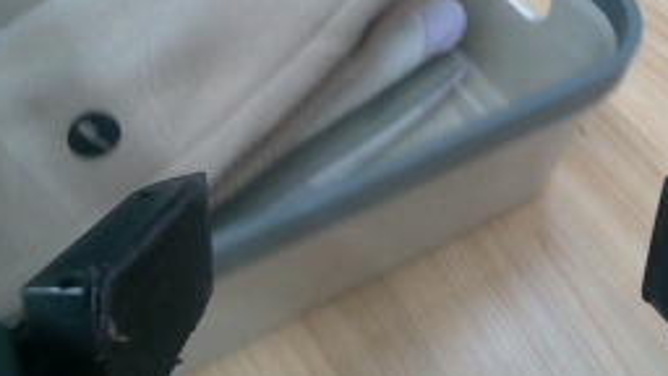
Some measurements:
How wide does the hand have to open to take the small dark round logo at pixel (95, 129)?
0.015 metres
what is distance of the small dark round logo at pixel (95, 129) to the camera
0.179 metres
